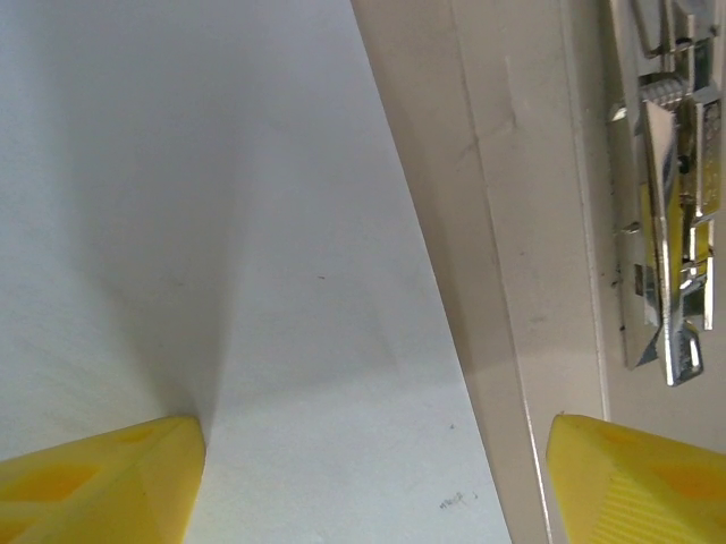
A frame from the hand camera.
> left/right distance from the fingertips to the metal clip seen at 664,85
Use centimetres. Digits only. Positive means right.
+5.8
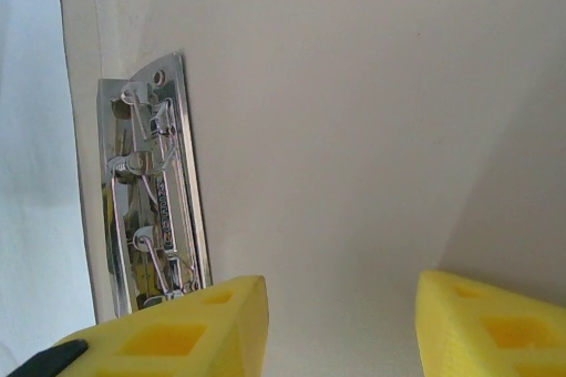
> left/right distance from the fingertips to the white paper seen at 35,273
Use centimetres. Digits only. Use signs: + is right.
-13.9
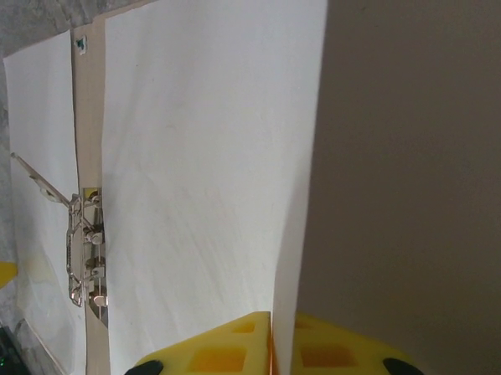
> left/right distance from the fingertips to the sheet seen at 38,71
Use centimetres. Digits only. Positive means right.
-20.8
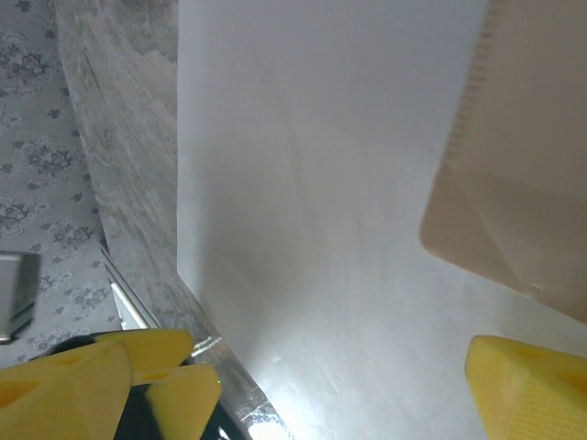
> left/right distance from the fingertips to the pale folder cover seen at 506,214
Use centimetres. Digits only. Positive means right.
+5.2
